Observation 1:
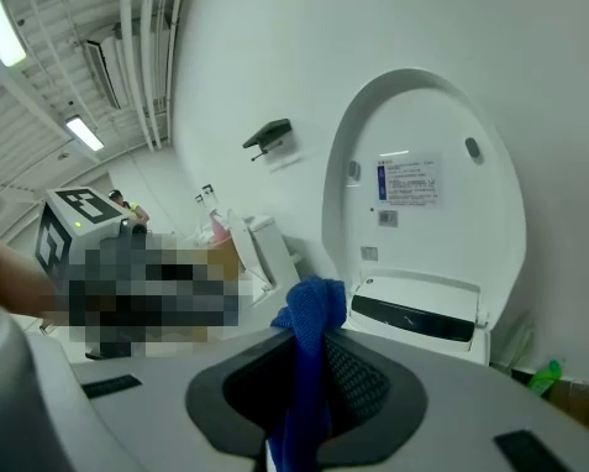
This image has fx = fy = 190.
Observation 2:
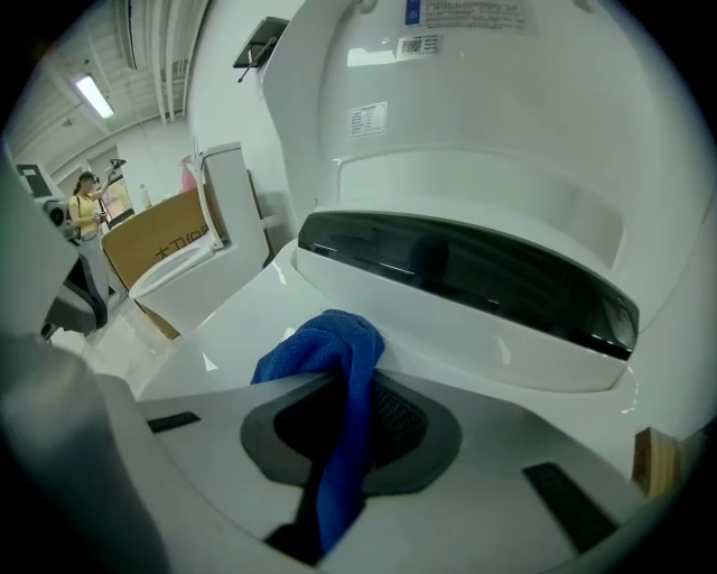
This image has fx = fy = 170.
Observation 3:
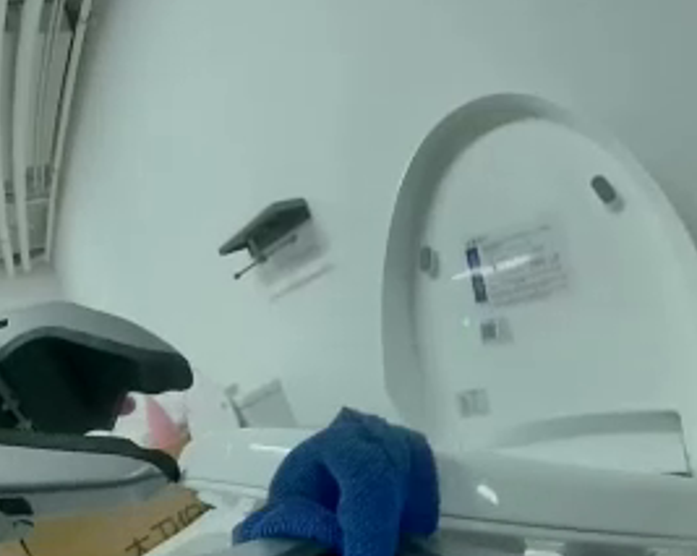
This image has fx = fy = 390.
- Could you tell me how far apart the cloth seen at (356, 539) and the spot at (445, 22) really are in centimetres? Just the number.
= 76.5
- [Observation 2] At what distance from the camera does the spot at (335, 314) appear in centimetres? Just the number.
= 11.6
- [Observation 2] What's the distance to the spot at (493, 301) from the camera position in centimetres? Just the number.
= 7.8
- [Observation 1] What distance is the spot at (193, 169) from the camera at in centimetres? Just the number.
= 279.3
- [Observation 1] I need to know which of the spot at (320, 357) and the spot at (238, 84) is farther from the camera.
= spot at (238, 84)
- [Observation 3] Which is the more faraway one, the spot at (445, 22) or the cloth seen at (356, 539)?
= spot at (445, 22)
